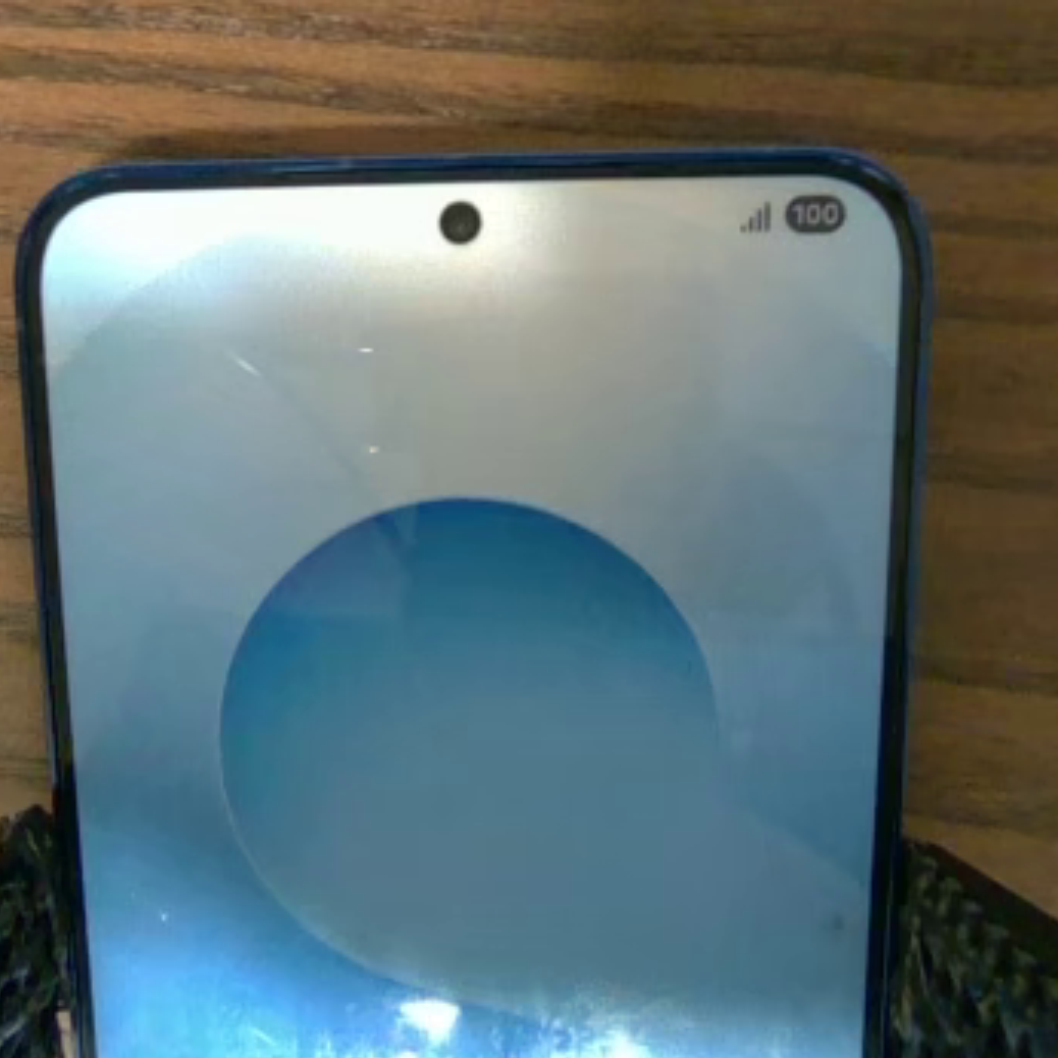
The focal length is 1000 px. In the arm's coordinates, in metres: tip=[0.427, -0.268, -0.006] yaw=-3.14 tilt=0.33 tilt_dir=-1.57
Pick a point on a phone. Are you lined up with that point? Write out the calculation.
Phone: at (469, 613)
Where the gripper would land: (464, 902)
Offset right in the picture: about 0.000 m
Offset up in the picture: about 0.029 m
Picture right, in the arm's axes = (cos(yaw), sin(yaw)) = (cos(-3.14), sin(-3.14)) = (-1.000, -0.002)
Picture up, in the arm's axes = (-sin(yaw), cos(yaw)) = (0.002, -1.000)
Move = offset right * picture right + offset up * picture up = 0.000 * (-1.000, -0.002) + 0.029 * (0.002, -1.000) = (0.000, -0.029) m
New position = tip + move = (0.427, -0.268) + (0.000, -0.029) = (0.427, -0.297) m
Distance to move = sqrt(0.000^2 + (-0.029)^2) = 0.029 m
Lined up (within 0.02 m)? 0.029 >= 0.02, so no
